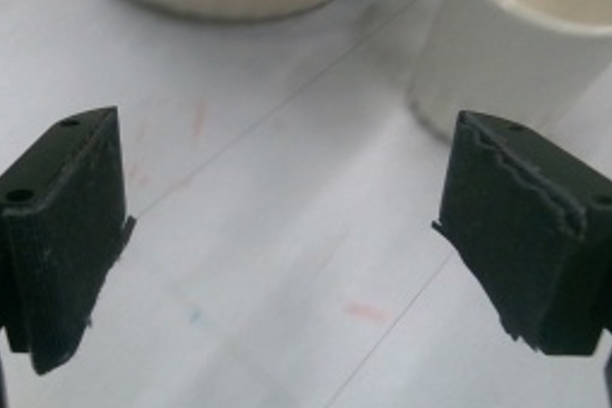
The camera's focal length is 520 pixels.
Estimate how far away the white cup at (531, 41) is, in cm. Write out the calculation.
Real size ≈ 5.8 cm
Opposite edges: (441, 0), (600, 73)
Size in the image = √((600 − 441)² + (73 − 0)²) = 175 px
Distance from the camera = focal length × real size / size in the image = 520 × 5.8 / 175 = 17.2 cm
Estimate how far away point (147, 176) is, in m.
0.20
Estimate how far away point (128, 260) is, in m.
0.18
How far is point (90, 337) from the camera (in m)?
0.17
